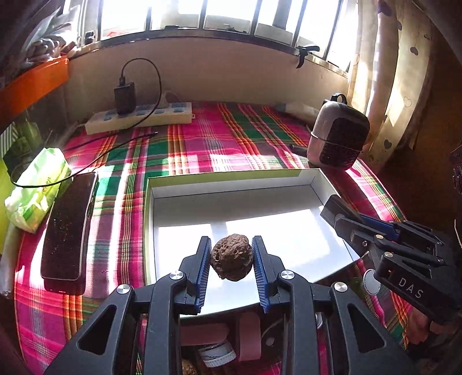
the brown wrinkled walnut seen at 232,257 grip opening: 1.1 inches
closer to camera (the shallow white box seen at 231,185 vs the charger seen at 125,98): the shallow white box
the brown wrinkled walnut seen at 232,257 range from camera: 3.8 inches
